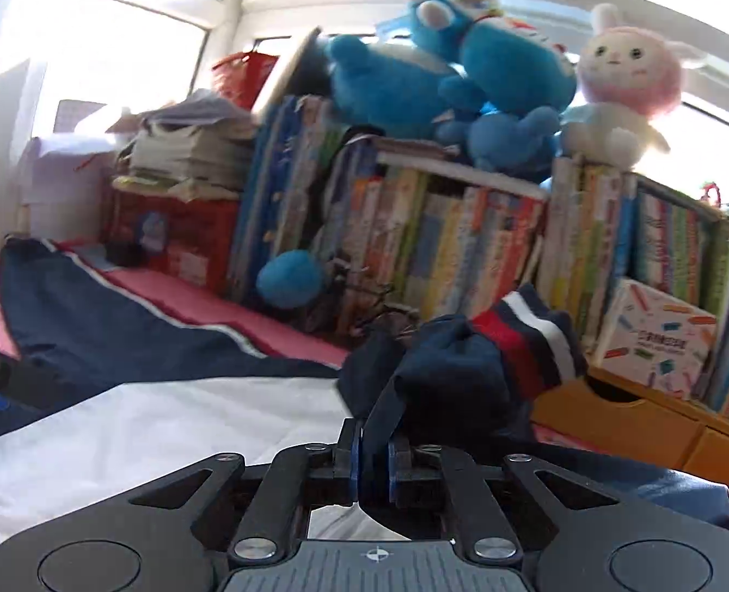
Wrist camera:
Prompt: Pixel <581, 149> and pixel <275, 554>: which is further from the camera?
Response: pixel <581, 149>

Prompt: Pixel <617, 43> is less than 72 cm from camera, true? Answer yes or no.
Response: yes

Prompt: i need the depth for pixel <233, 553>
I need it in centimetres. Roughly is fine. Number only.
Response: 5

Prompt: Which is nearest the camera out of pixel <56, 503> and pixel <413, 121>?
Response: pixel <56, 503>

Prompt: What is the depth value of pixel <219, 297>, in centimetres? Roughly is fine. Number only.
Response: 52

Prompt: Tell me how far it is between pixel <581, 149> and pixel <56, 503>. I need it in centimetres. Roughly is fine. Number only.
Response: 55

